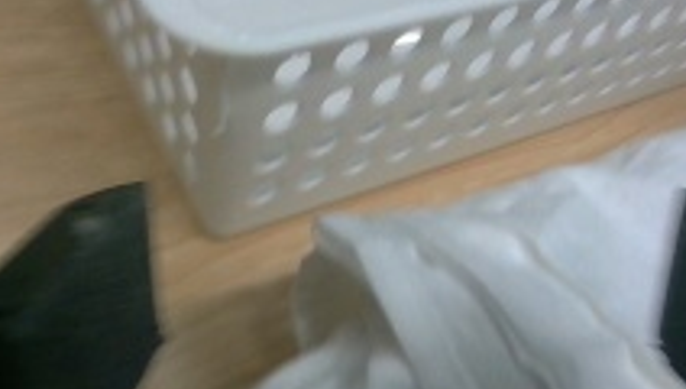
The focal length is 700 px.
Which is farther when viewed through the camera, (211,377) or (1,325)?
(211,377)

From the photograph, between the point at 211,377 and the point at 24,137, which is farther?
the point at 24,137

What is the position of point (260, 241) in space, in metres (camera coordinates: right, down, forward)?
(-0.024, 0.014, 0.205)

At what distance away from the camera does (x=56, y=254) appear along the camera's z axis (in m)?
0.07

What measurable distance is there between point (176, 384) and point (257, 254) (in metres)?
0.04

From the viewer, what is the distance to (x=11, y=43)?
0.23 metres

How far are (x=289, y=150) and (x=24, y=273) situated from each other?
0.378ft

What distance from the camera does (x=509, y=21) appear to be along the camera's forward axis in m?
0.18

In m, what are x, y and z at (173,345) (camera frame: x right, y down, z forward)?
(-0.044, 0.039, 0.181)

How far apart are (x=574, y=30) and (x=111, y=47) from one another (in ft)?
0.47

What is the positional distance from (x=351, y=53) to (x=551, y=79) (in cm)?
8.9

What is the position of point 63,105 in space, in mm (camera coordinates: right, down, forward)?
(-87, -28, 220)

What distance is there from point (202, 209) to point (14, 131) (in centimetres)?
6.5

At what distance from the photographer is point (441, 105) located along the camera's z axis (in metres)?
0.20

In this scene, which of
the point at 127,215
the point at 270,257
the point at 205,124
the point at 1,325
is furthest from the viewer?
the point at 270,257

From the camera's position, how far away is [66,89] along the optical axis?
0.22 metres

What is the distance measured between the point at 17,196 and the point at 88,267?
14.4 centimetres

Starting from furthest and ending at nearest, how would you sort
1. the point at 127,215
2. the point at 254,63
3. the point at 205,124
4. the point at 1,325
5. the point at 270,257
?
the point at 270,257
the point at 205,124
the point at 254,63
the point at 127,215
the point at 1,325

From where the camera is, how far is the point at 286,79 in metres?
0.15

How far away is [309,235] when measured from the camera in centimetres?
21.0

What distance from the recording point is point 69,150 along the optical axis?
0.21 meters

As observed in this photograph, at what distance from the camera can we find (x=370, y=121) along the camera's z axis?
187 mm
